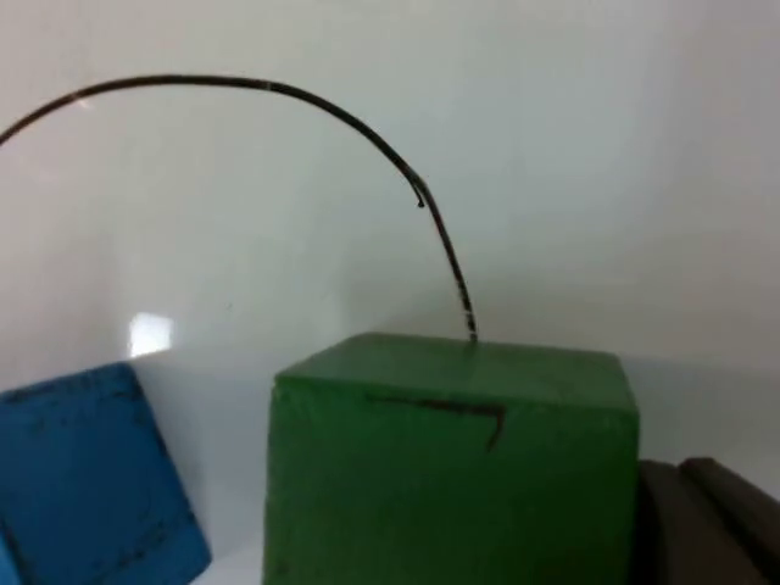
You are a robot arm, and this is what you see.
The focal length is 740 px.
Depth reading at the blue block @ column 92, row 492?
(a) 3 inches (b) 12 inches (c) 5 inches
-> c
